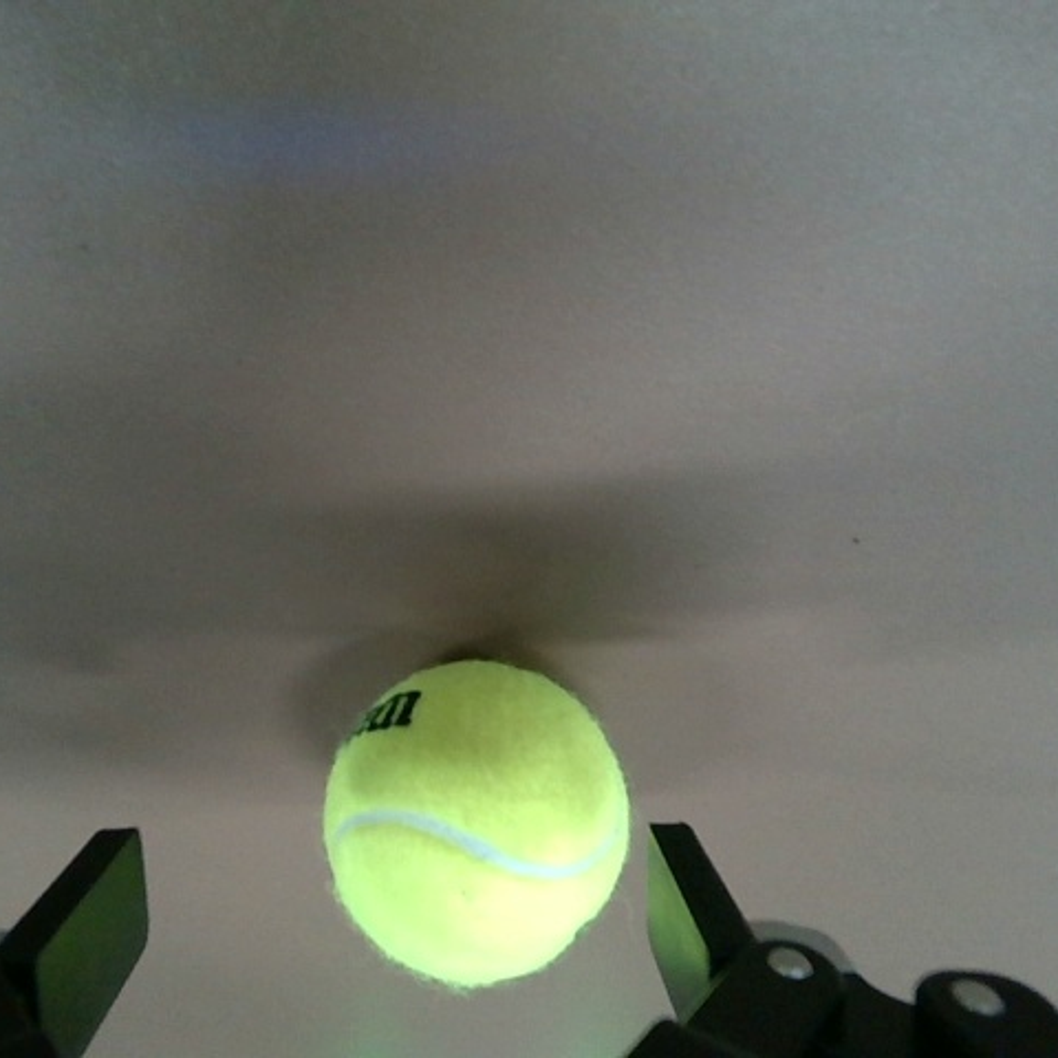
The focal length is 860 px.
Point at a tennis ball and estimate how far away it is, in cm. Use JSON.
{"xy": [474, 794], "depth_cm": 16.7}
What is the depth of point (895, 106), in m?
0.132
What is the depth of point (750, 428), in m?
0.166
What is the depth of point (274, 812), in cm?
24.7
